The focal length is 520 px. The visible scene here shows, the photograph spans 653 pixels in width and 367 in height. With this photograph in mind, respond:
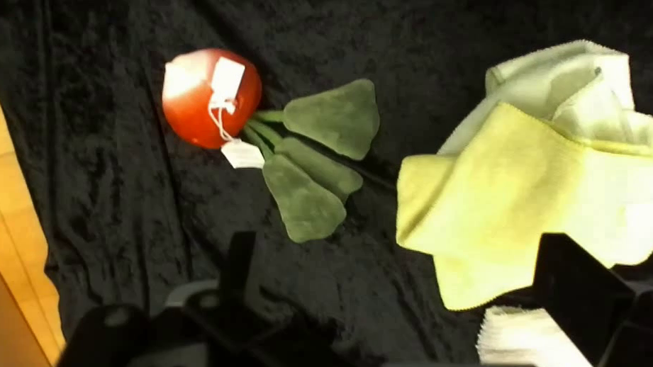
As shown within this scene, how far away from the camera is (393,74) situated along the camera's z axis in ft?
1.404

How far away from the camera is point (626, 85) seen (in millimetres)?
388

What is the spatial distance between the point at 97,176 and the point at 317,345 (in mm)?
444

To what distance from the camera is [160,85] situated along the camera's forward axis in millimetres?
453

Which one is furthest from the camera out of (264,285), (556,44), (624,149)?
(264,285)

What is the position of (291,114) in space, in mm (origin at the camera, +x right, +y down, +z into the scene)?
(-30, -58, 435)

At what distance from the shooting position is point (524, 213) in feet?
1.177

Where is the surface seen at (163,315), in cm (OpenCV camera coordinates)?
(-3.7, 3.0, 11.8)

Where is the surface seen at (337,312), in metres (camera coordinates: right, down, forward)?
(0.010, 0.121, 0.486)

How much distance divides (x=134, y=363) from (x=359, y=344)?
415 mm

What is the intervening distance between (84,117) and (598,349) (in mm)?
453

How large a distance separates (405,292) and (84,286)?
1.032 ft

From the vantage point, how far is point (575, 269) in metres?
0.141

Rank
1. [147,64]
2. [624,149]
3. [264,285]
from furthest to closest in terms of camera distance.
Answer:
[264,285]
[147,64]
[624,149]

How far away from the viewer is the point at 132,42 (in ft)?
1.447

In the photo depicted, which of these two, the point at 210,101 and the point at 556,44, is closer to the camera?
the point at 210,101

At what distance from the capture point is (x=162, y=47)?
445mm

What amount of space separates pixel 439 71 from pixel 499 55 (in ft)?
0.152

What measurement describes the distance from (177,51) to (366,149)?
18.4 centimetres

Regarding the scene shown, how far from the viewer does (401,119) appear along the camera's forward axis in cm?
43.6

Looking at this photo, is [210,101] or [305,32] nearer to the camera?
[210,101]

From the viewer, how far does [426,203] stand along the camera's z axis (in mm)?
387

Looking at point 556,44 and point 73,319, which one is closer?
point 556,44
